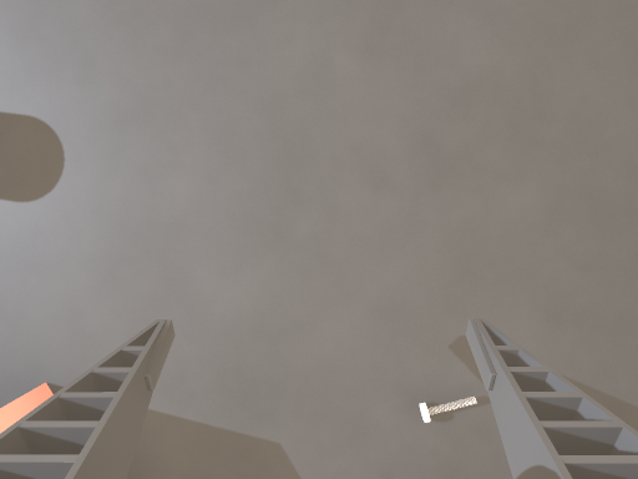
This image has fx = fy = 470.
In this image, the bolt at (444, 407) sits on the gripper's right.
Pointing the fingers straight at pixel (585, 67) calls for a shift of 0.135m to the right and 0.063m up.
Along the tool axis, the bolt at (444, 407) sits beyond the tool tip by 0.037m.
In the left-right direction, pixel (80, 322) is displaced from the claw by 0.127m to the left.
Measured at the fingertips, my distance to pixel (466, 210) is 0.118m.
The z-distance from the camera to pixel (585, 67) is 0.241m.
